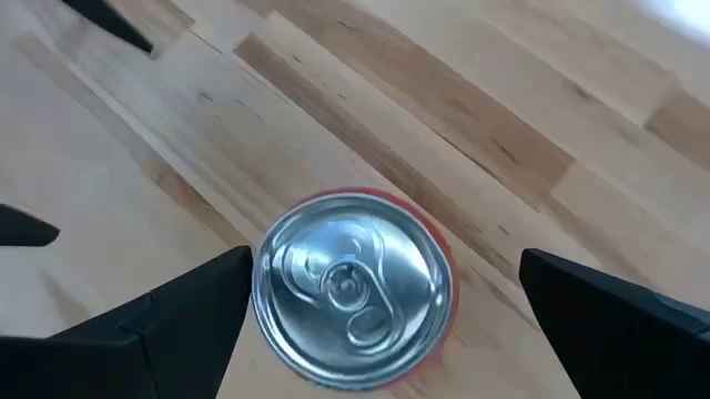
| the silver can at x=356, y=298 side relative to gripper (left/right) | Left. |
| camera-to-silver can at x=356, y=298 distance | 4 inches. |
